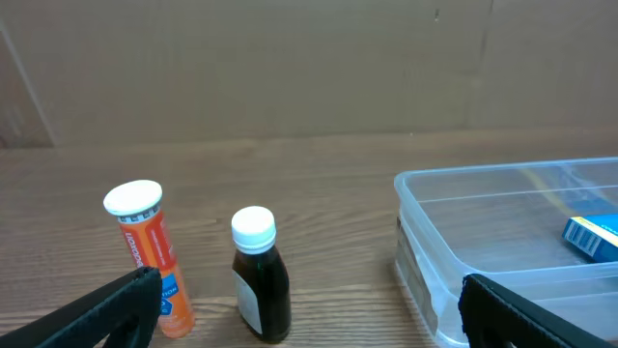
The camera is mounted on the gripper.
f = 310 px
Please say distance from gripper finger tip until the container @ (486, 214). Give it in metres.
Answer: approximately 0.297 m
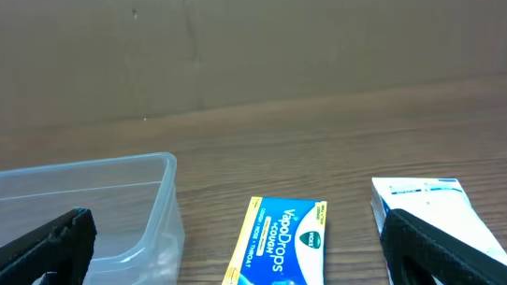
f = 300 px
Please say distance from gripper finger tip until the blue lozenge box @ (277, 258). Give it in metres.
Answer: approximately 0.188 m
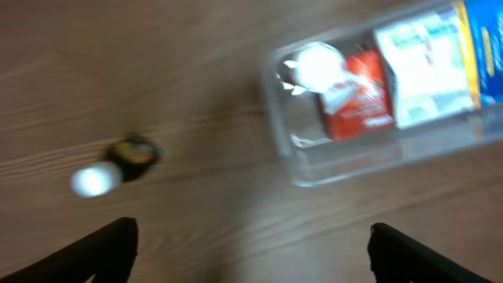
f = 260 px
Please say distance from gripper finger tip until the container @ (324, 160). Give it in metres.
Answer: approximately 0.267 m
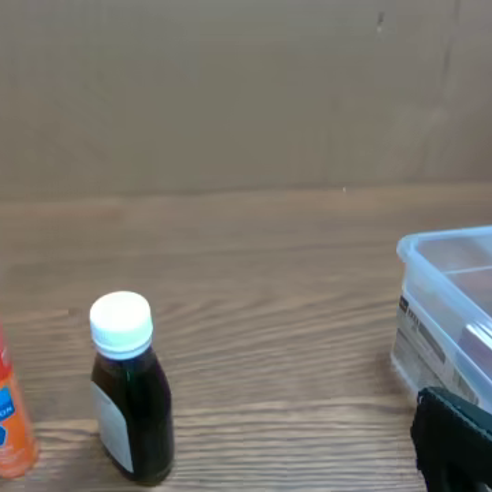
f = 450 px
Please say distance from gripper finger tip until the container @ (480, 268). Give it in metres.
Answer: approximately 0.300 m
